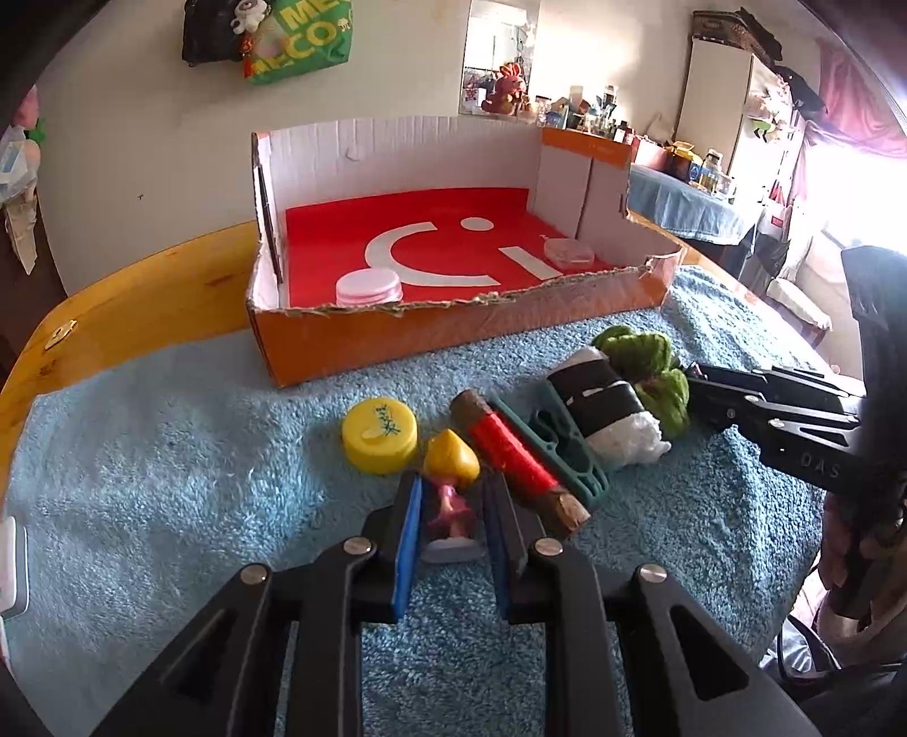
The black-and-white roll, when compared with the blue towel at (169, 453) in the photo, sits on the right.
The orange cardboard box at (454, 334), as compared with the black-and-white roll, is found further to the left in the image.
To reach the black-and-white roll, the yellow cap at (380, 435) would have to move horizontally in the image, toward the right.
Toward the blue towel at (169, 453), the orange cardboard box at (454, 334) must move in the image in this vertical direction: down.
